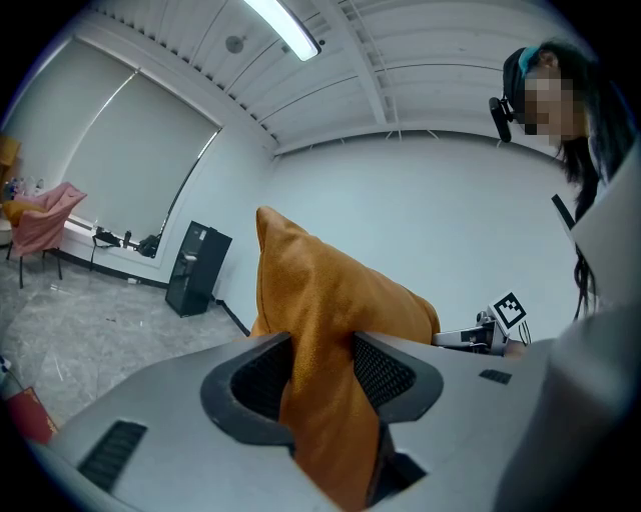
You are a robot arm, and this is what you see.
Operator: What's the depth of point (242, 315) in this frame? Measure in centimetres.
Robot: 172.5 centimetres
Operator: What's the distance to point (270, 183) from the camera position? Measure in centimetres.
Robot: 223.1 centimetres
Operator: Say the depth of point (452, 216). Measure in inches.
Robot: 36.0 inches
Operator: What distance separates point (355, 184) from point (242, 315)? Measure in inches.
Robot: 79.2 inches
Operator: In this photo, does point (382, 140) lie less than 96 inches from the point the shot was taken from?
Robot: yes
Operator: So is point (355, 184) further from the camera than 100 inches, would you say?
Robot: no
